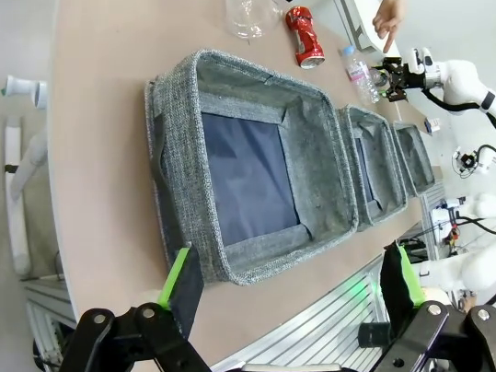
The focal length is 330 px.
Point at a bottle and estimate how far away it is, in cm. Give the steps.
Position in the image: (357, 69)
Edge pixels: (348, 46), (370, 102)
Size in pixels = sqrt((370 - 348)^2 + (102 - 46)^2) = 60 px
Physical size: about 16.5 cm
Depth = focal length * physical size / size in pixels = 330 * 16.5 / 60 = 90.8 cm
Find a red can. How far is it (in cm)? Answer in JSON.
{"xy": [300, 22], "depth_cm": 63.3}
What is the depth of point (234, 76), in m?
0.371
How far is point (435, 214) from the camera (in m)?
2.023
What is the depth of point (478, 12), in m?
3.041
